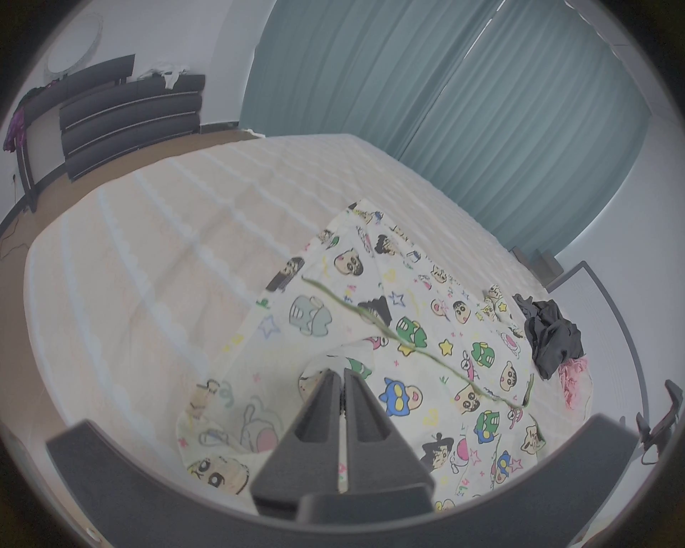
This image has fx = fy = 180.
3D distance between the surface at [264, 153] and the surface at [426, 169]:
1.273 meters.
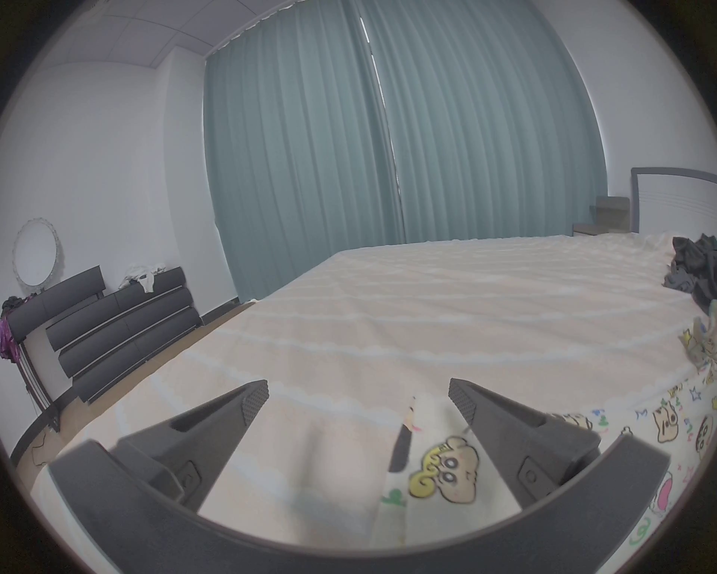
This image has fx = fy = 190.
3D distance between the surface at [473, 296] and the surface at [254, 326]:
0.385 meters.
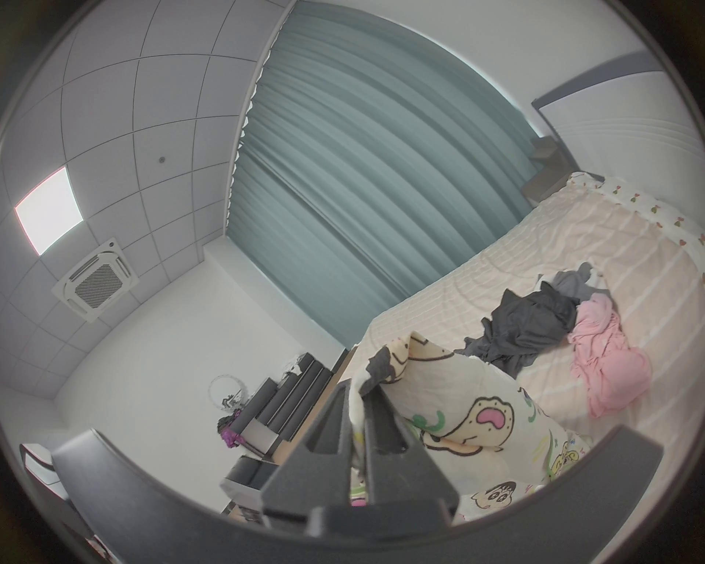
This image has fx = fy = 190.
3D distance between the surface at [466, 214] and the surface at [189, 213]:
3.061 meters.
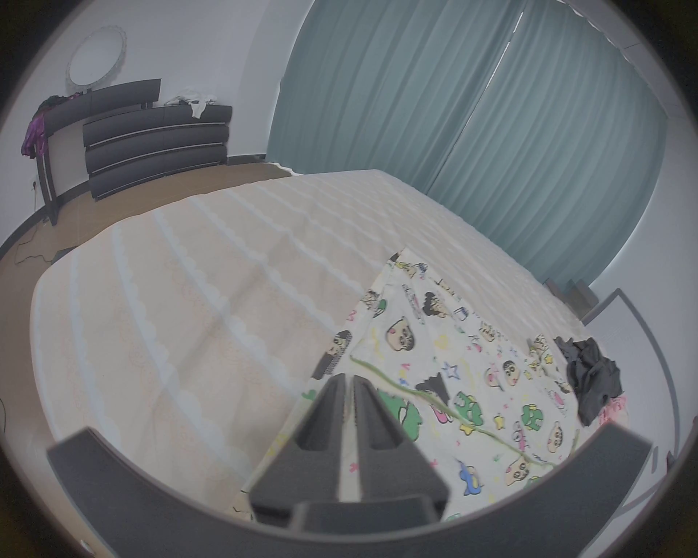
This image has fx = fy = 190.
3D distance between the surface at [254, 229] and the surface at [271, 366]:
0.216 meters.
